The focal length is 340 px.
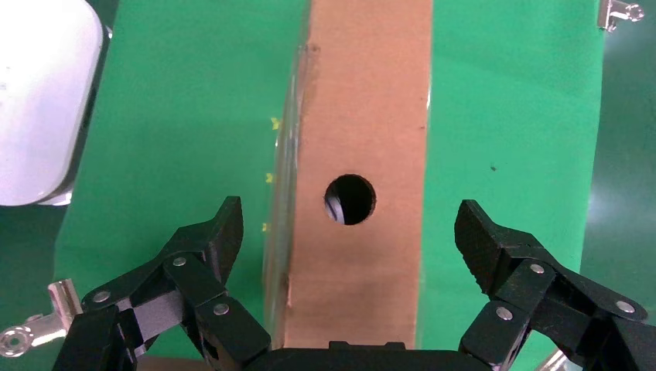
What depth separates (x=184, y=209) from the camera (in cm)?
29.6

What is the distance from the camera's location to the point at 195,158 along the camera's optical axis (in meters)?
0.30

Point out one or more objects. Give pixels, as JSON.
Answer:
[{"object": "box", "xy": [360, 116]}]

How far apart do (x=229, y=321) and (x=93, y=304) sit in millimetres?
38

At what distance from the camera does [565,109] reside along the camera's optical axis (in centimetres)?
38.6

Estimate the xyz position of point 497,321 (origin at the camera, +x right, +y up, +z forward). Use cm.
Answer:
(3.9, -3.1, 7.9)

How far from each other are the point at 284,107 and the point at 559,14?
13.48 inches

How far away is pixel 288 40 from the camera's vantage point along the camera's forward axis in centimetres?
31.7

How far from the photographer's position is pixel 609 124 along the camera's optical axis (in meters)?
0.40

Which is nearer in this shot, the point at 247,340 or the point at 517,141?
the point at 247,340

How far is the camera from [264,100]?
313 millimetres

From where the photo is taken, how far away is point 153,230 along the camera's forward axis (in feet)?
0.95

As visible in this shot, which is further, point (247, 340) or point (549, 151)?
point (549, 151)

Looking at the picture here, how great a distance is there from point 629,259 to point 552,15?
0.30 m

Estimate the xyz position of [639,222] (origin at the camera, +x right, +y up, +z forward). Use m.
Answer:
(0.364, -0.040, 0.394)

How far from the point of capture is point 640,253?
39.0cm

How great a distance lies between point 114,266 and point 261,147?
0.16 metres
